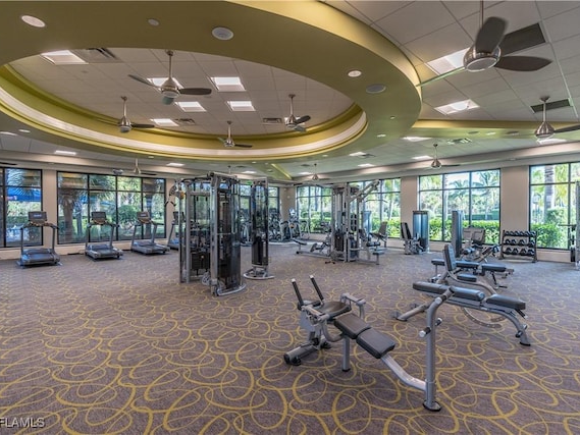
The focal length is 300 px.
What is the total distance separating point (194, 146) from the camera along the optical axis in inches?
357

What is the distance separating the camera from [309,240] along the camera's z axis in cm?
1557

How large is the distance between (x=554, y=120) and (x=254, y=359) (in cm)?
750

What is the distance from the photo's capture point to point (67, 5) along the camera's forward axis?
98.1 inches

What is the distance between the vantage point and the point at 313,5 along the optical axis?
2.77m

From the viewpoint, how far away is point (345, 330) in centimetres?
262

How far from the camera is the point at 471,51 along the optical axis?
2.47m

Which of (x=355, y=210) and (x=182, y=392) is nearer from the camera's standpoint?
(x=182, y=392)

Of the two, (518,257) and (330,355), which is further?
(518,257)

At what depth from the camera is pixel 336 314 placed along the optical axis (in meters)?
2.85

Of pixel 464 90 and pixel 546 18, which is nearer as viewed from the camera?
pixel 546 18

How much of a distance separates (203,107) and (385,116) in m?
3.70

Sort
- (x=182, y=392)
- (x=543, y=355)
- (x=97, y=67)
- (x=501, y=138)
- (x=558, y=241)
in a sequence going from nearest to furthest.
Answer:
(x=182, y=392) < (x=543, y=355) < (x=97, y=67) < (x=501, y=138) < (x=558, y=241)

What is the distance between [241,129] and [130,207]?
23.5ft

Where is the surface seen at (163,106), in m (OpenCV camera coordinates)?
(-2.62, -2.31, 6.31)

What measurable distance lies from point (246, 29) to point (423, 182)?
11.0 metres

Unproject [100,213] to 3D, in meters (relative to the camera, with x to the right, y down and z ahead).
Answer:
(-6.34, -0.14, 10.25)

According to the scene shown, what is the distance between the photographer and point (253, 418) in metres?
2.21

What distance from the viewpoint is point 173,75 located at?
487cm

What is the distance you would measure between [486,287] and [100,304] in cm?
577

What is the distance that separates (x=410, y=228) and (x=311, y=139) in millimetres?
6246

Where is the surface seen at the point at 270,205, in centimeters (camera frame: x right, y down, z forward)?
(-104, -67, 1649)

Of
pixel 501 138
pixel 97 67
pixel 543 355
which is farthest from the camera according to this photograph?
pixel 501 138
